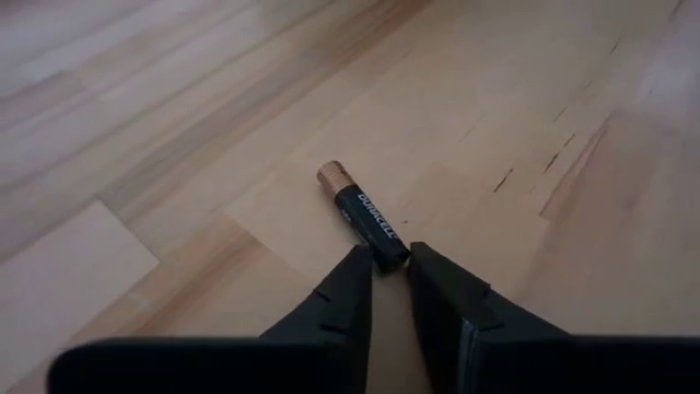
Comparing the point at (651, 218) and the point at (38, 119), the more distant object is the point at (38, 119).
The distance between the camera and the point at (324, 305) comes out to 2.6 inches.
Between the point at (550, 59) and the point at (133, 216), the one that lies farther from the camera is the point at (550, 59).
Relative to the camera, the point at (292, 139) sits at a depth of 5.5 inches.
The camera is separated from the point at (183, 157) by 5.4 inches.
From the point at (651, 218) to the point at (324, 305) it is 4.4 inches.
